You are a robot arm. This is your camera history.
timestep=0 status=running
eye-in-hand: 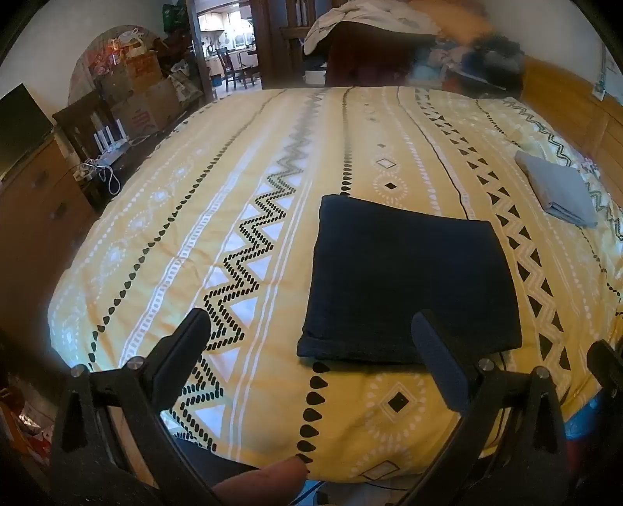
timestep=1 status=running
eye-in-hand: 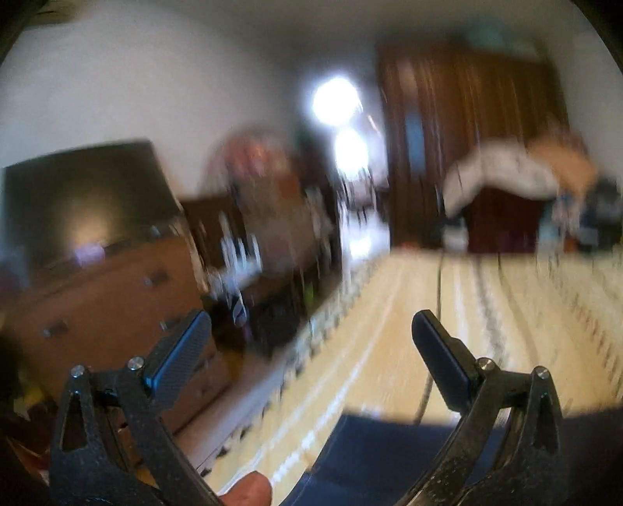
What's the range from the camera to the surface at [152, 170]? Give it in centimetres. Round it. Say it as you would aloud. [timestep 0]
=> Fifty-six centimetres.
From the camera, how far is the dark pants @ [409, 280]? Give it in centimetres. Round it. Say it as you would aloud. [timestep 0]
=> Twenty-eight centimetres.
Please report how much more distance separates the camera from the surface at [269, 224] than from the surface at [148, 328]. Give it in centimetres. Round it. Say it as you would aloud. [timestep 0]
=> Thirteen centimetres.
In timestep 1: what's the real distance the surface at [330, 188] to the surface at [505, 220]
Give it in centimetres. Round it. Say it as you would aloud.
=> One hundred fifty-two centimetres.
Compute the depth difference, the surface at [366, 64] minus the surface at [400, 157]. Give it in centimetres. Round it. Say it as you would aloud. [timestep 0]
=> Sixty-one centimetres.
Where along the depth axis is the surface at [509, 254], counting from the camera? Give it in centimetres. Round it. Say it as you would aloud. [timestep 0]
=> Thirty-three centimetres.
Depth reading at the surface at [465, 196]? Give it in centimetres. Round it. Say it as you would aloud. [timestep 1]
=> One hundred thirty centimetres.
